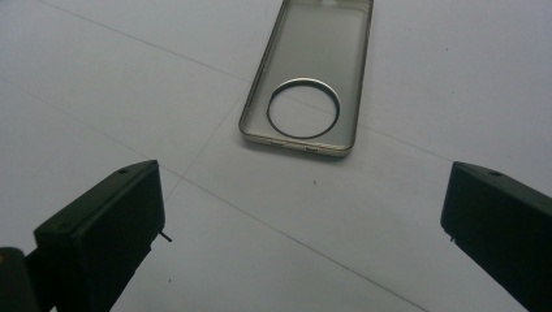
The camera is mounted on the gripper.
d(the surface at 529,157, the surface at 335,187): 12.7 cm.
real distance the surface at 172,173 to the surface at 456,86: 22.0 cm.
the surface at 456,86 range from camera: 21.2 cm.
distance from the surface at 386,129 to the surface at 215,66: 14.8 cm.
the surface at 386,129 depth from viewpoint: 20.2 cm.
distance camera to the surface at 215,66: 24.3 cm.
the surface at 59,90/the surface at 529,157 closer to camera: The surface at 529,157.
